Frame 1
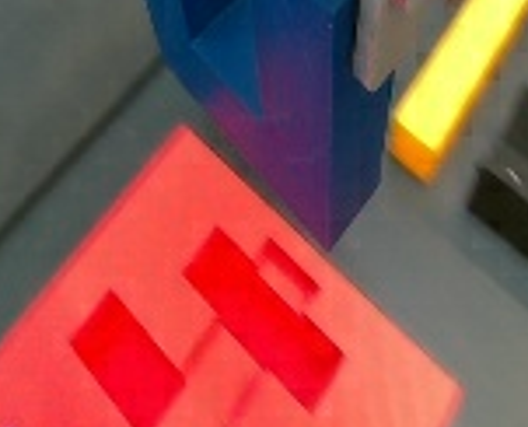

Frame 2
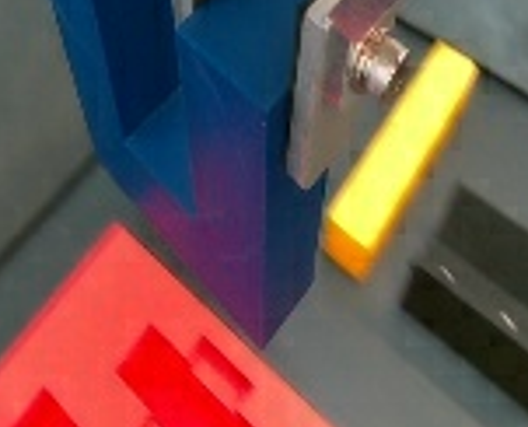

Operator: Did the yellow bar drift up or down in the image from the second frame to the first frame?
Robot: up
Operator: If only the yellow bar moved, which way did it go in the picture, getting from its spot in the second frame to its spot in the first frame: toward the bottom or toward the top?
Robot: toward the top
